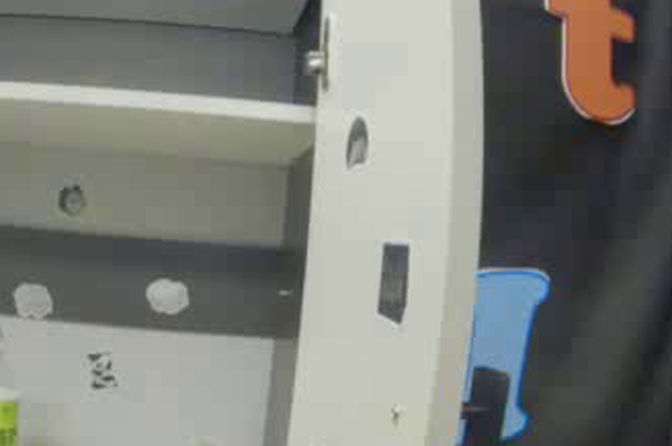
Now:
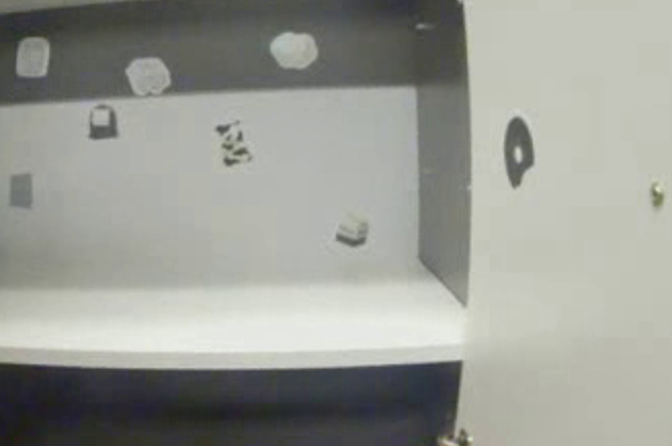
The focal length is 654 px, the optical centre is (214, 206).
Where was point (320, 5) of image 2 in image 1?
[198, 257]
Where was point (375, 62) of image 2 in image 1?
[239, 316]
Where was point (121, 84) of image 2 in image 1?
[8, 304]
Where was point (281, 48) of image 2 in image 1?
[156, 293]
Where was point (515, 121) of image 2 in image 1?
out of view
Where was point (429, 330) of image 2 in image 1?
out of view
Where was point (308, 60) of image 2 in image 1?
[178, 307]
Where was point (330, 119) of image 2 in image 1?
[192, 359]
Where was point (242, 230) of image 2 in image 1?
[100, 442]
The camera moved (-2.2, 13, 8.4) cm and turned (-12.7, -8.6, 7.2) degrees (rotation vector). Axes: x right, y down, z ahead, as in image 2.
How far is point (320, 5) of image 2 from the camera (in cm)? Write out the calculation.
Match in image 1: (198, 257)
Lens distortion: too large to triangulate
Depth by eye ≈ 65.7 cm
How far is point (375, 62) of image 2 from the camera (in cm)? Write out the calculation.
Match in image 1: (239, 316)
Lens distortion: too large to triangulate
Depth by eye ≈ 66.4 cm
